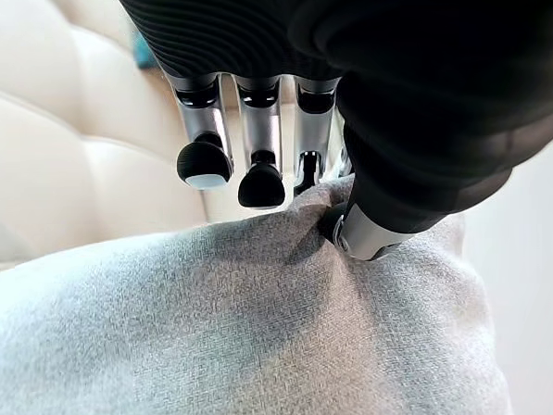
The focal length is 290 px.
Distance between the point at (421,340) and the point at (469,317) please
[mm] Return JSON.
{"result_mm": 24}
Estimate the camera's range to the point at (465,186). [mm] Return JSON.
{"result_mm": 61}
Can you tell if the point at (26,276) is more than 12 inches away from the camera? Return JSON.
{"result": false}
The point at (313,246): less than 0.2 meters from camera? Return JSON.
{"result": true}
